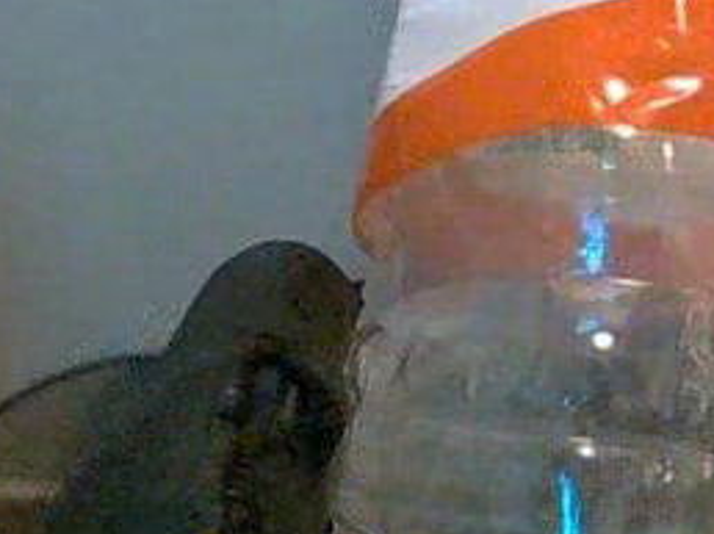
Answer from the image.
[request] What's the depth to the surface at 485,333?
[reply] It's 8.0 cm away.
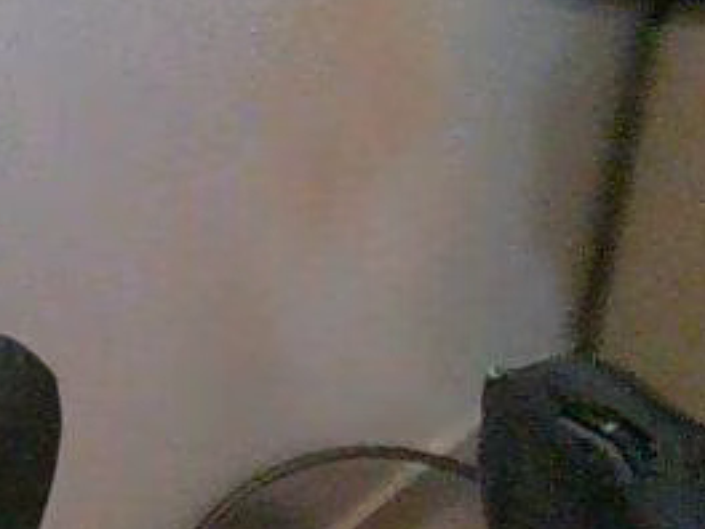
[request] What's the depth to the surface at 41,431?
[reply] It's 9.6 cm away.
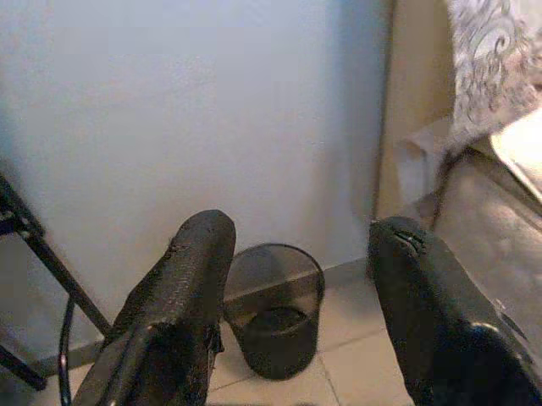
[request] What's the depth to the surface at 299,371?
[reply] It's 81.1 cm away.
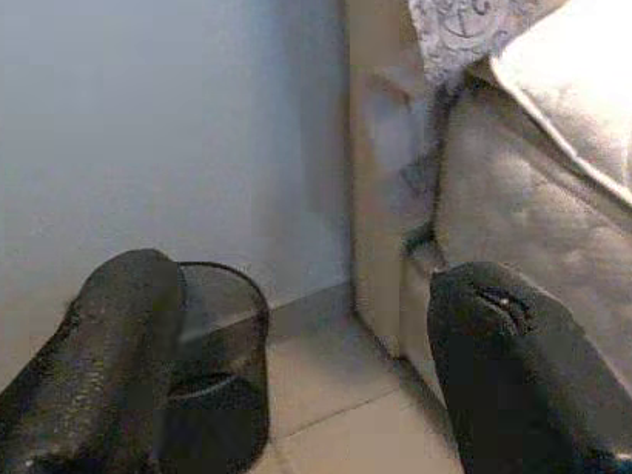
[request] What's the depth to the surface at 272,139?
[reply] It's 82.3 cm away.
